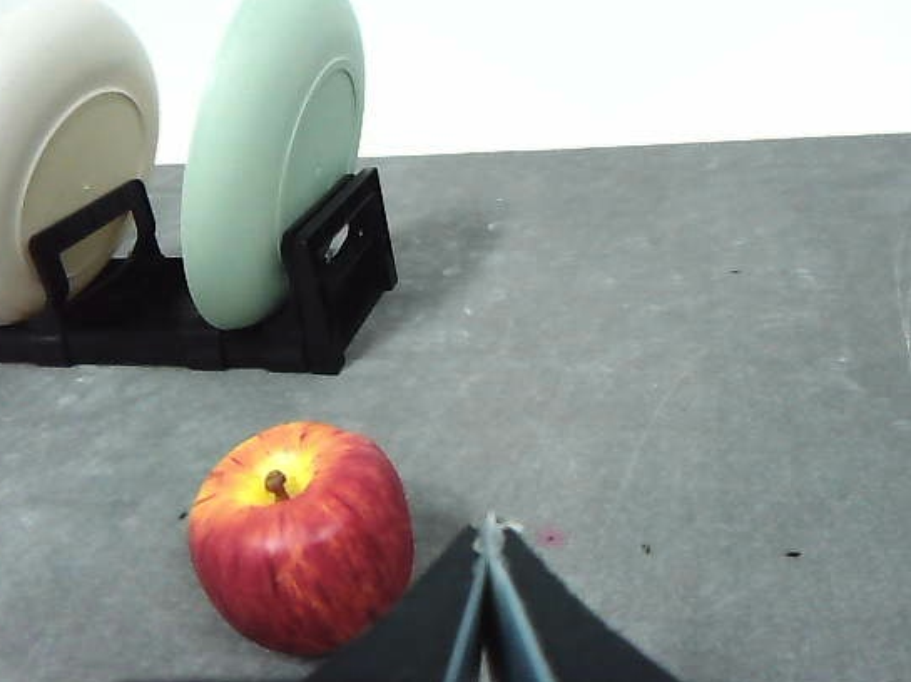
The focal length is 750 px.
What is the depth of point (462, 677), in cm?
9.4
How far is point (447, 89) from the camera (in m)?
0.698
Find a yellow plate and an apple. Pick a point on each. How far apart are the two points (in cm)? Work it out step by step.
Yellow plate: pixel (40, 156), depth ≈ 38.5 cm
Apple: pixel (303, 535), depth ≈ 22.3 cm
Offset in the image plane ≈ 23.9 cm
Depth offset = 38.5 - 22.3 = 16.2 cm
Distance = sqrt(offset in the image plane^2 + depth offset^2) = sqrt(23.9^2 + 16.2^2) = 28.9 cm
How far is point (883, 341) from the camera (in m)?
0.389
